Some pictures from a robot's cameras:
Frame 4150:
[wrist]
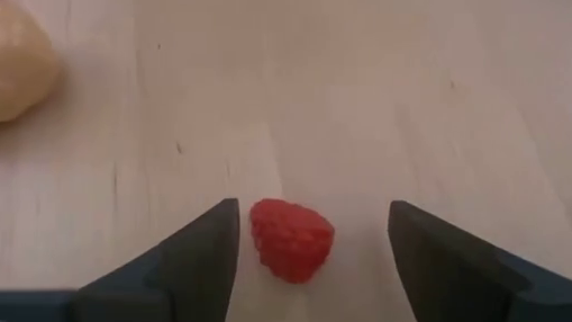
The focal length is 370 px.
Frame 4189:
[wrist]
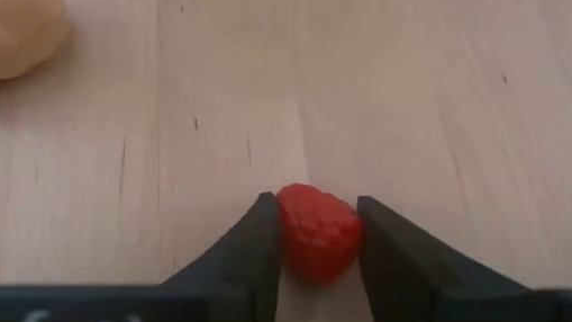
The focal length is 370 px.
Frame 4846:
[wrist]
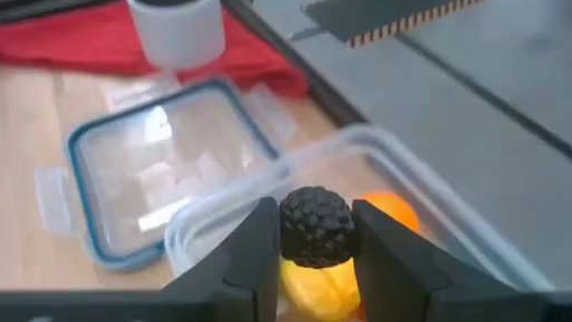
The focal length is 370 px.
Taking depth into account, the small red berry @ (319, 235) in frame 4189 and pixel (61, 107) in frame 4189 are 3.6 inches apart.
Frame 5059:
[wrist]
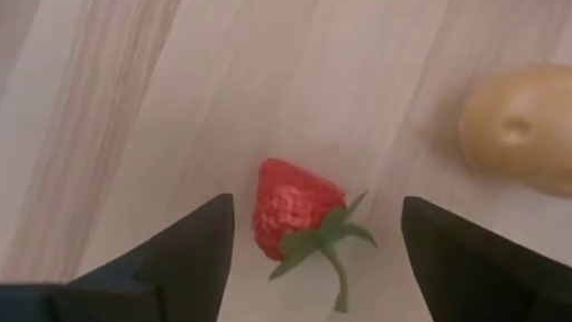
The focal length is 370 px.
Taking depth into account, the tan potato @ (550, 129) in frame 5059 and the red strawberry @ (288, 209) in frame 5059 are 3.3 inches apart.
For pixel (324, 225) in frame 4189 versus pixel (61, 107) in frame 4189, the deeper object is pixel (61, 107) in frame 4189.
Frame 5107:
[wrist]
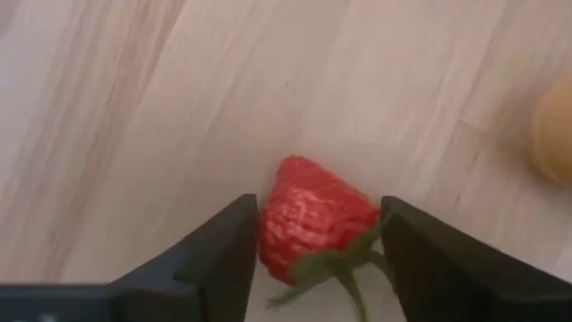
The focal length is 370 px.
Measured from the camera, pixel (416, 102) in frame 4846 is 65.0 inches away.
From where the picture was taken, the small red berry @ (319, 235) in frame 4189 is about 3.6 inches away.
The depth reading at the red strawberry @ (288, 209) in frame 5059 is 4.5 inches.
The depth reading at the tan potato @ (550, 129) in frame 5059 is 4.3 inches.
